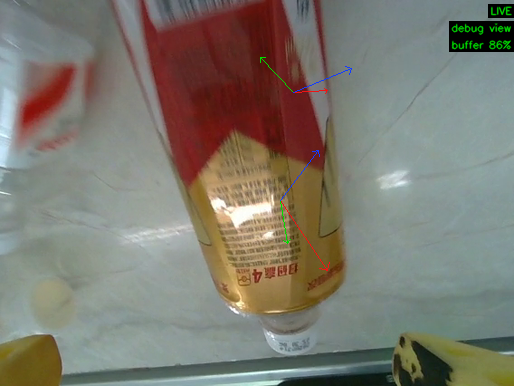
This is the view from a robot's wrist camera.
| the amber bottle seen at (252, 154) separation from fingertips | 6.2 cm |
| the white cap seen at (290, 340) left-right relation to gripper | right |
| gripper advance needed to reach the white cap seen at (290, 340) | 6.5 cm |
